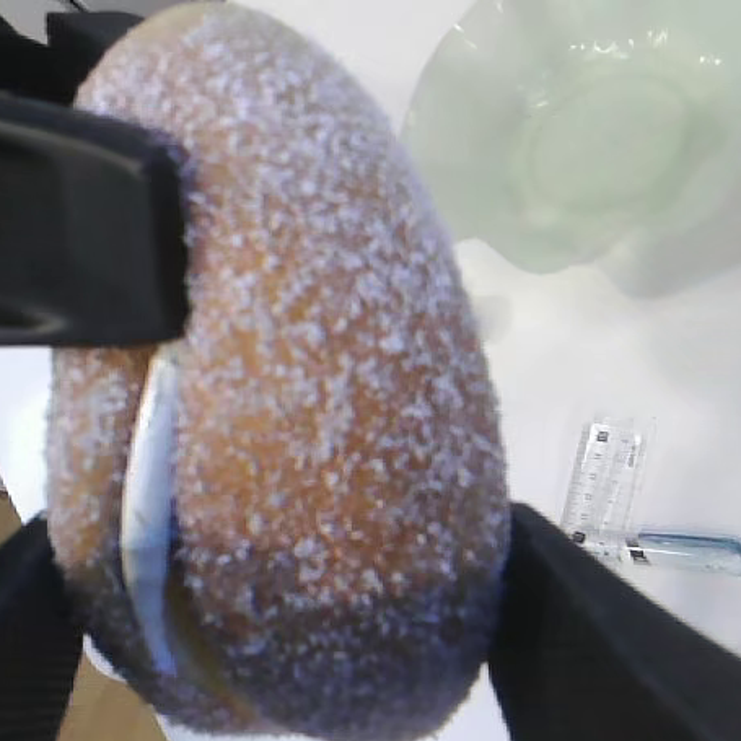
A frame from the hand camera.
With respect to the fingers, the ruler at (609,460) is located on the right.
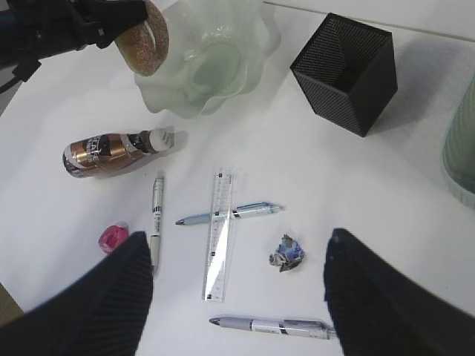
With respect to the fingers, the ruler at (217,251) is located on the left.
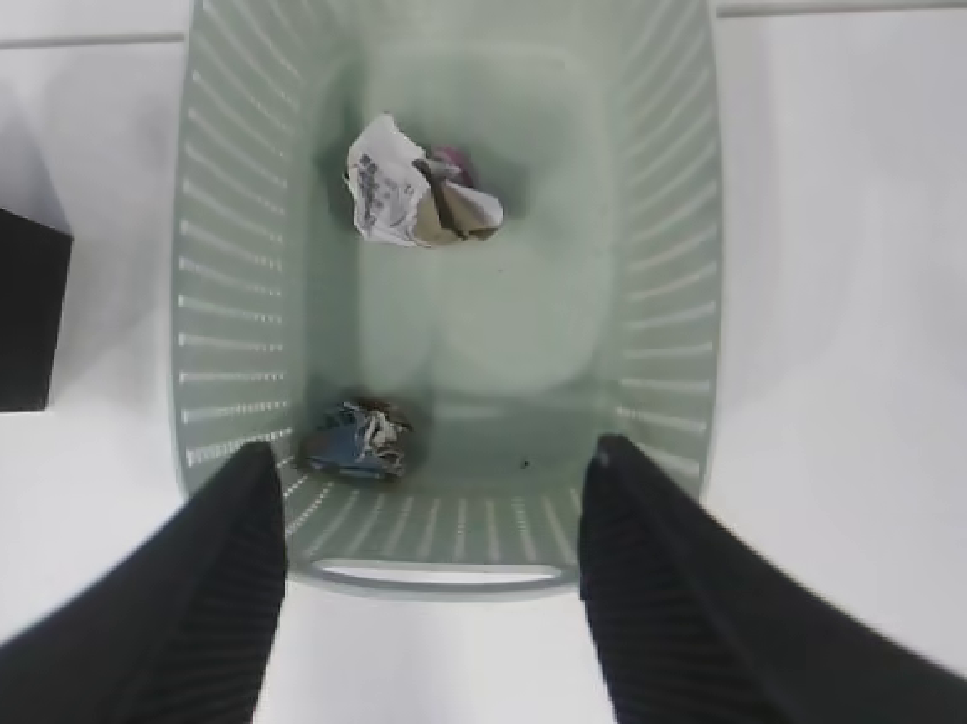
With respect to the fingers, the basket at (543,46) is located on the right.
